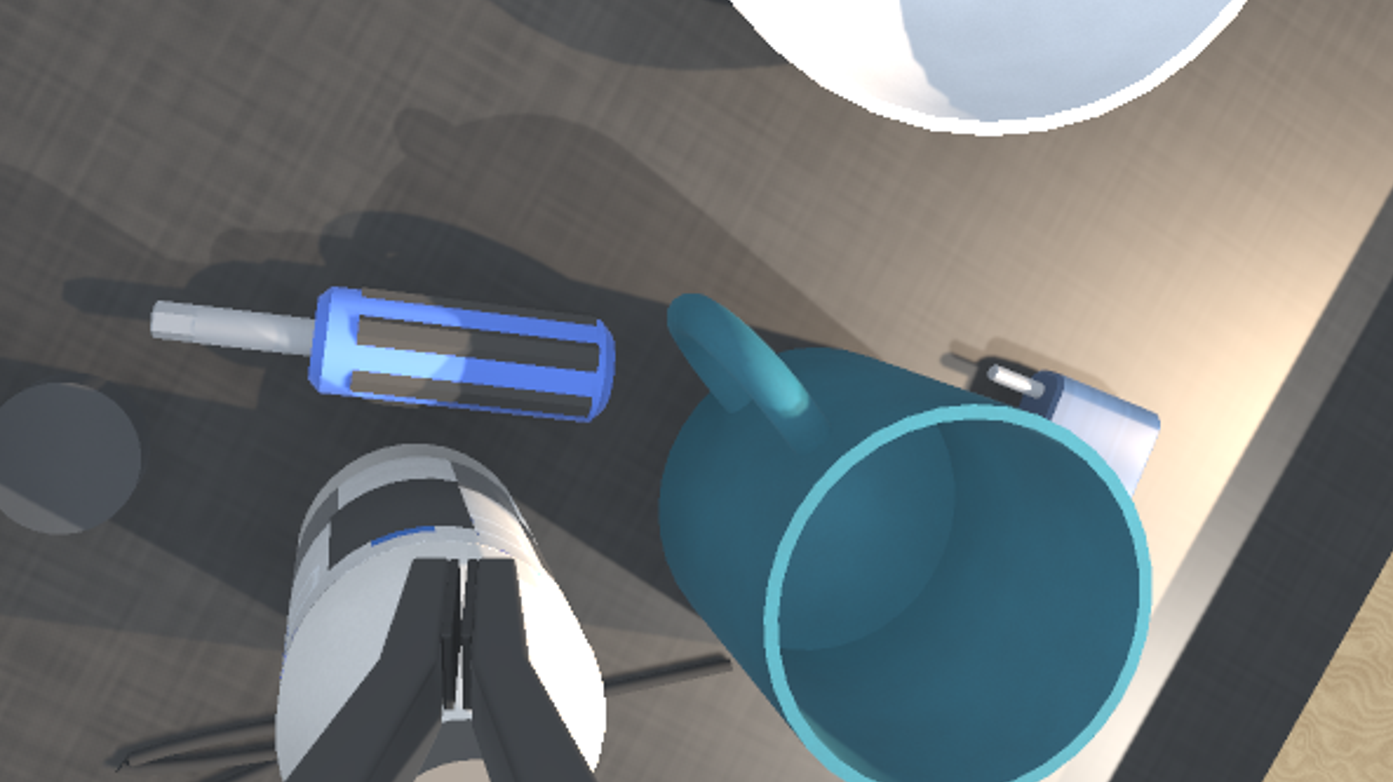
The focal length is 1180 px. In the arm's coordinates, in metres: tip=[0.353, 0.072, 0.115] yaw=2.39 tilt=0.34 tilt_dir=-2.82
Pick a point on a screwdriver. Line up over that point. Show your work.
Screwdriver: at (426, 351)
Going straight down, the gripper lands at: (409, 401)
Gap right in the picture: about 0.003 m
Gap up in the picture: about 0.013 m
Picture right, in the arm's axes = (cos(yaw), sin(yaw)) = (cos(2.39), sin(2.39)) = (-0.731, 0.683)
Picture up, in the arm's axes = (-sin(yaw), cos(yaw)) = (-0.683, -0.731)
Move = gap right * picture right + gap up * picture up = 0.003 * (-0.731, 0.683) + 0.013 * (-0.683, -0.731) = (-0.011, -0.007) m
Goal = tip + move = (0.353, 0.072) + (-0.011, -0.007) = (0.342, 0.065) m
Distance to move = sqrt((-0.011)^2 + (-0.007)^2) = 0.013 m
Lined up before the move (within 0.02 m)? 0.013 < 0.02, so yes
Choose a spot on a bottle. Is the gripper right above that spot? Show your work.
Bottle: at (358, 604)
Going straight down, the gripper lands at: (409, 401)
Gap right in the picture: about -0.014 m
Gap up in the picture: about -0.020 m
Picture right, in the arm's axes = (cos(yaw), sin(yaw)) = (cos(2.39), sin(2.39)) = (-0.731, 0.683)
Picture up, in the arm's axes = (-sin(yaw), cos(yaw)) = (-0.683, -0.731)
Move = gap right * picture right + gap up * picture up = -0.014 * (-0.731, 0.683) + (-0.020) * (-0.683, -0.731) = (0.024, 0.005) m
Goal = tip + move = (0.353, 0.072) + (0.024, 0.005) = (0.377, 0.077) m
Distance to move = sqrt(0.024^2 + 0.005^2) = 0.025 m
Lined up (within 0.02 m)? 0.025 >= 0.02, so no
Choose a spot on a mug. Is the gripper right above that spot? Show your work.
Mug: at (905, 569)
Going straight down, the gripper lands at: (409, 401)
Gap right in the picture: about 0.137 m
Gap up in the picture: about -0.056 m
Picture right, in the arm's axes = (cos(yaw), sin(yaw)) = (cos(2.39), sin(2.39)) = (-0.731, 0.683)
Picture up, in the arm's axes = (-sin(yaw), cos(yaw)) = (-0.683, -0.731)
Move = gap right * picture right + gap up * picture up = 0.137 * (-0.731, 0.683) + (-0.056) * (-0.683, -0.731) = (-0.062, 0.135) m
Goal = tip + move = (0.353, 0.072) + (-0.062, 0.135) = (0.291, 0.207) m
Distance to move = sqrt((-0.062)^2 + 0.135^2) = 0.149 m
Lined up (within 0.02 m)? 0.149 >= 0.02, so no
